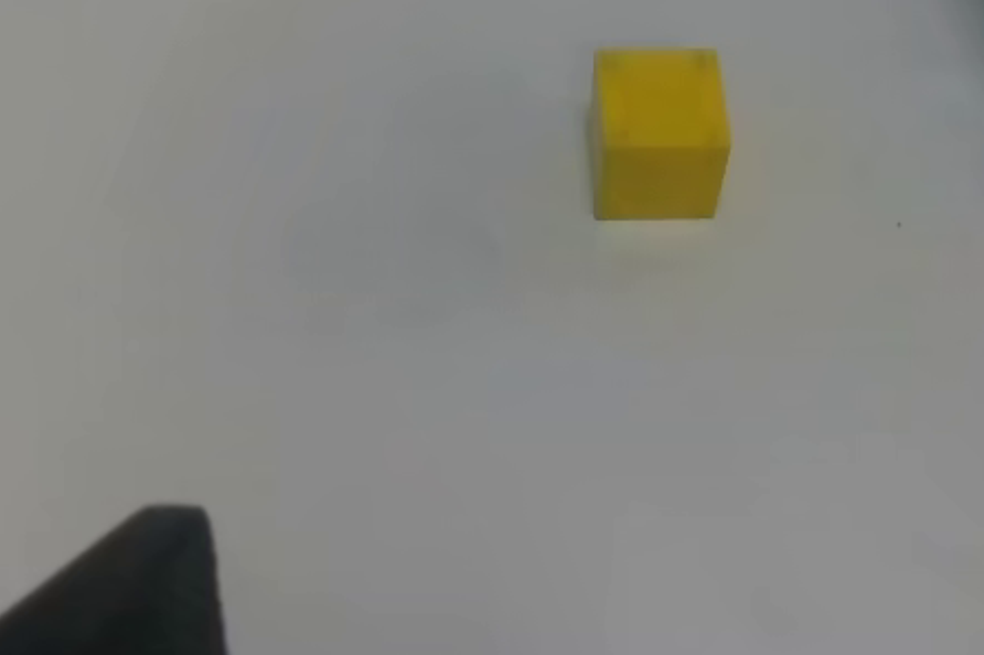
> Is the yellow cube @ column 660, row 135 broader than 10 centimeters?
nope
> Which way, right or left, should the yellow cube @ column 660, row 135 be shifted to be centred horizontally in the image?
left
